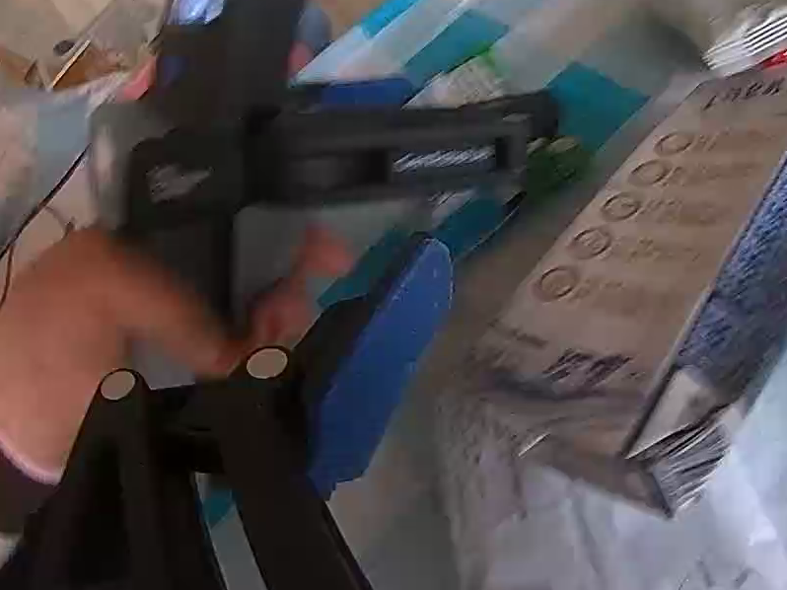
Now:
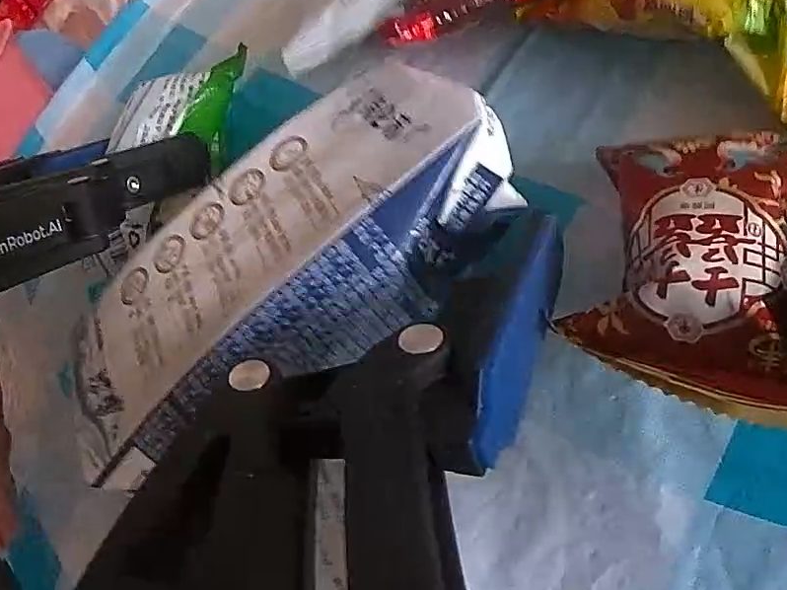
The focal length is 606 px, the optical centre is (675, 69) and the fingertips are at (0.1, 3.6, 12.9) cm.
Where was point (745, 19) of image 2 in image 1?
out of view
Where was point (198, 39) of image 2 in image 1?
[499, 27]
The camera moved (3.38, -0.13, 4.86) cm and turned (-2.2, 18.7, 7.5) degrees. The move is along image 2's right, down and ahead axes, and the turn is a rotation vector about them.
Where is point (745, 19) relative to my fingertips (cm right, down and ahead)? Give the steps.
Match in image 1: out of view, so can't triangulate
Estimated depth ≈ 14.2 cm
Right of the camera = (x - centre x) · depth / focal length = (745 - 675) · 14.2 / 606 = 1.6 cm
Down from the camera = (y - centre y) · depth / focal length = (19 - 69) · 14.2 / 606 = -1.2 cm
From the fingertips = (right, down, depth) - fingertips = (1.6, -1.2, 14.2) - (0.1, 3.6, 12.9) = (1.5, -4.8, 1.3) cm
Between the fingers? no
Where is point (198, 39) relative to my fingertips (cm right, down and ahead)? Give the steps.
Match in image 1: (499, 27)
Lens distortion: too large to triangulate
Estimated depth ≈ 23.2 cm
Right of the camera ≈ -23.7 cm
Down from the camera ≈ -1.5 cm
From the fingertips = (right, down, depth) - fingertips = (-23.7, -1.5, 23.2) - (0.1, 3.6, 12.9) = (-23.8, -5.1, 10.3) cm
Between the fingers? no
